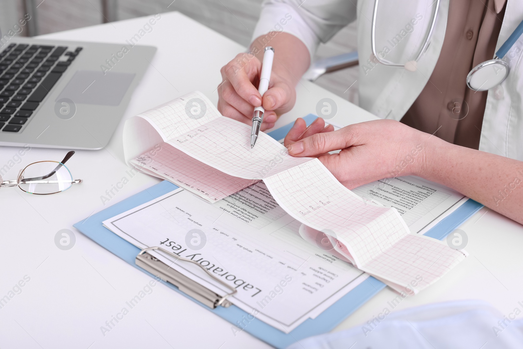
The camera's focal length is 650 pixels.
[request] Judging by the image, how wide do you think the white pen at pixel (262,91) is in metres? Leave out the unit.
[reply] 0.010
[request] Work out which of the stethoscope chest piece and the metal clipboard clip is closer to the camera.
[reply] metal clipboard clip
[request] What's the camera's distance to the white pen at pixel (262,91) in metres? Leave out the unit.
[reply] 0.770
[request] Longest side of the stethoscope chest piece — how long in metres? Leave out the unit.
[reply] 0.054
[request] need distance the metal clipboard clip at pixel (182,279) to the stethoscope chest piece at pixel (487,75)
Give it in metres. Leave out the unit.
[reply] 0.441
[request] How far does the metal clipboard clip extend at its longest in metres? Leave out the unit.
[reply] 0.093
